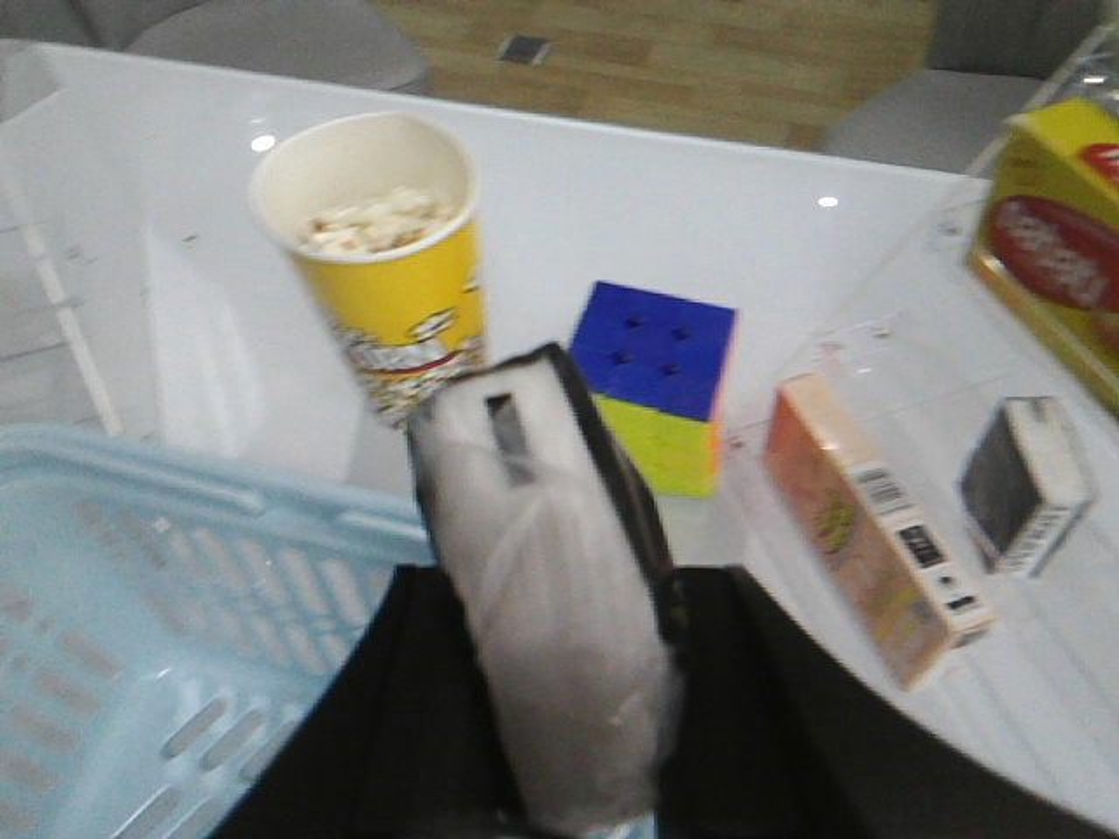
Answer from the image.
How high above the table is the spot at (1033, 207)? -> It's 20.0 cm up.
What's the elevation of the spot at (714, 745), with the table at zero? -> It's 37.1 cm up.
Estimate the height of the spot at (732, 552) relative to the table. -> Its height is 0.0 cm.
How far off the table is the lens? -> The camera is at 46.1 cm.
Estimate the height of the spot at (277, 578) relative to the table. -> Its height is 13.0 cm.
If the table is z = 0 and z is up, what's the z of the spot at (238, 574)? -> Its height is 12.4 cm.
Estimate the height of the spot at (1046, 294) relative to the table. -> It's 17.1 cm up.
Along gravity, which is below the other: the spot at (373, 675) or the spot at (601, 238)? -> The spot at (601, 238) is lower.
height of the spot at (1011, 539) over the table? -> Its height is 10.8 cm.
